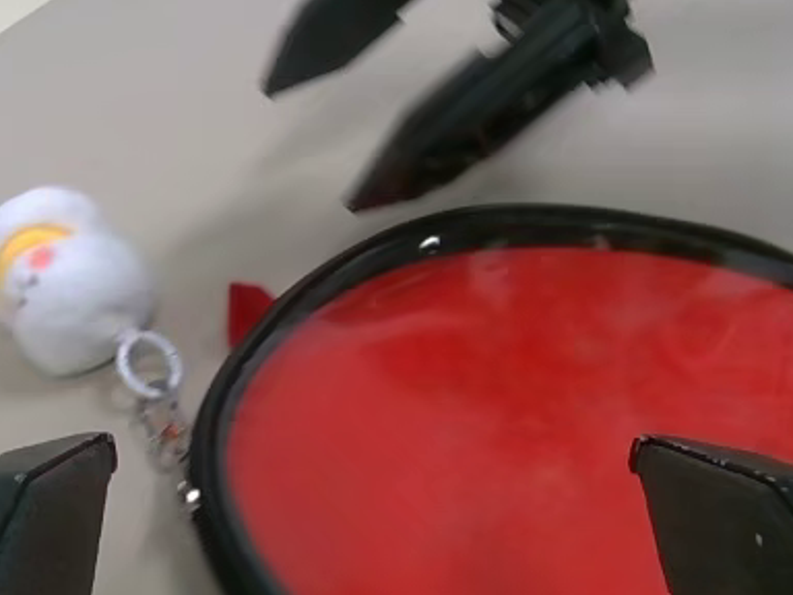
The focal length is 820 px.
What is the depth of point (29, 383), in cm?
26.5
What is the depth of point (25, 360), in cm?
27.3
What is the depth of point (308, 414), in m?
0.221
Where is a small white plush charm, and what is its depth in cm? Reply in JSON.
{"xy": [69, 284], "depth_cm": 24.3}
